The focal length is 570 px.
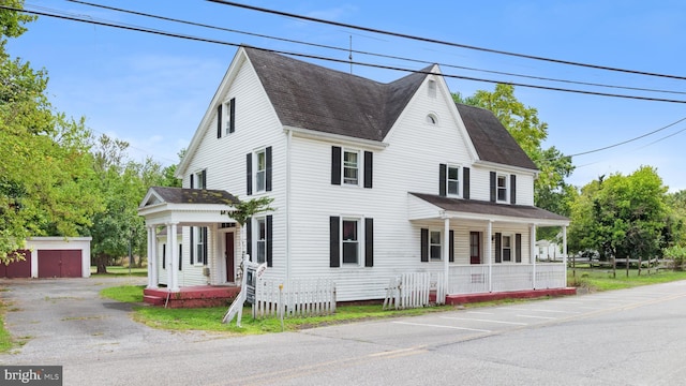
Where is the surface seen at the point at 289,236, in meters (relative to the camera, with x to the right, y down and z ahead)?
(-1.66, 1.36, 17.77)

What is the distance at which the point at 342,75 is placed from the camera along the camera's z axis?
2298 centimetres

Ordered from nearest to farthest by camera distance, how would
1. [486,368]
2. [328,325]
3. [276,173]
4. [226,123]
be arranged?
[486,368], [328,325], [276,173], [226,123]

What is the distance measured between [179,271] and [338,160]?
1036cm

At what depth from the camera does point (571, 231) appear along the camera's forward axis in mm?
40406

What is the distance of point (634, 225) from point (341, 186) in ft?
85.0

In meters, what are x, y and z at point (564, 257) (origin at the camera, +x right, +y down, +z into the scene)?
(9.14, 2.68, 23.41)

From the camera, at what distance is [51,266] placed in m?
39.2

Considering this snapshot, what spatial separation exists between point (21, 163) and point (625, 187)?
3503 cm

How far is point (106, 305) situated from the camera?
19.5 m

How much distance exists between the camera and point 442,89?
22.8 metres

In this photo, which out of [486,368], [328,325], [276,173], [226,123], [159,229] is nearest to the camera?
[486,368]

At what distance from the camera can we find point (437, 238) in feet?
73.4

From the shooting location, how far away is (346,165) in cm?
1966

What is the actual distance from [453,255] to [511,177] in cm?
545

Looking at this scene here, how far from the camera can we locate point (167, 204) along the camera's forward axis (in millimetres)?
17891

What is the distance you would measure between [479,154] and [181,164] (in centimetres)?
1299

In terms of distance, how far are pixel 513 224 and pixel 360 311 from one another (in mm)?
10394

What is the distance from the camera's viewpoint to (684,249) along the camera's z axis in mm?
42688

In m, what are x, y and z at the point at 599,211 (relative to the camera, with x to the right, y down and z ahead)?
(17.25, 1.26, 38.09)

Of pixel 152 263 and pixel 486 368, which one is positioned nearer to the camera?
pixel 486 368

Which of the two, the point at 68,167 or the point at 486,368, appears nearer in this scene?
the point at 486,368

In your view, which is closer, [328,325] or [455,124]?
[328,325]
